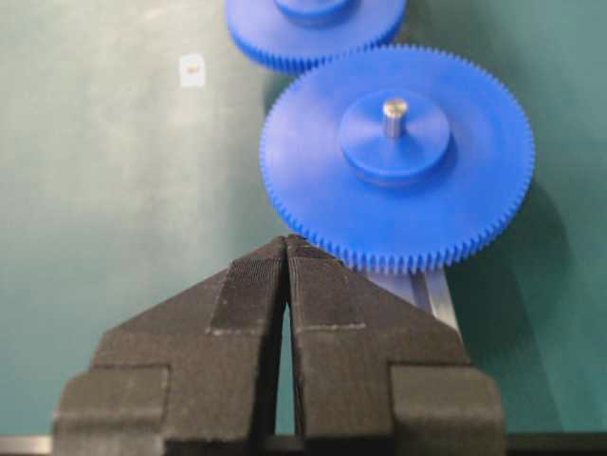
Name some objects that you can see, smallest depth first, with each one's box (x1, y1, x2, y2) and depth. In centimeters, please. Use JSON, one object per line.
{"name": "blue plastic gear", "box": [260, 47, 535, 274], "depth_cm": 32.6}
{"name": "metal rail", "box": [366, 269, 460, 332], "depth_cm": 33.1}
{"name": "blue plastic gear", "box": [226, 0, 406, 73], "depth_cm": 39.6}

